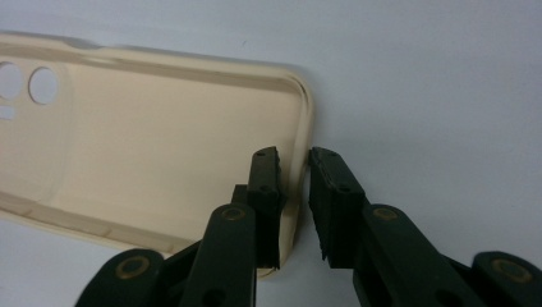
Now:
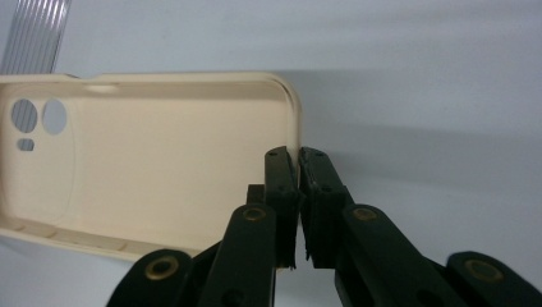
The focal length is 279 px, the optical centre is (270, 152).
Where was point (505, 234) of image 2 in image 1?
out of view
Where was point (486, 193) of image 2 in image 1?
out of view
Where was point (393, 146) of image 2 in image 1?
[492, 231]
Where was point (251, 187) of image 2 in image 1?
on the gripper
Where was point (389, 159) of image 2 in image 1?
[484, 247]
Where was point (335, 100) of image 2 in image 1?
[417, 153]
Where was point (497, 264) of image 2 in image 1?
on the gripper
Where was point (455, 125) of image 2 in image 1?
out of view
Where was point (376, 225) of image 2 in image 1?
on the gripper
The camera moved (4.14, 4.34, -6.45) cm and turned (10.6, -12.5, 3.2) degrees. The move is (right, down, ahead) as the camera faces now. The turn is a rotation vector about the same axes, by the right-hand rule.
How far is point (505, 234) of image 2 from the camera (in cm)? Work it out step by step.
Match in image 1: out of view, so can't triangulate
Estimated depth ≈ 11.8 cm
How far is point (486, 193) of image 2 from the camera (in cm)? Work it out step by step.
Match in image 1: out of view, so can't triangulate
Estimated depth ≈ 12.2 cm
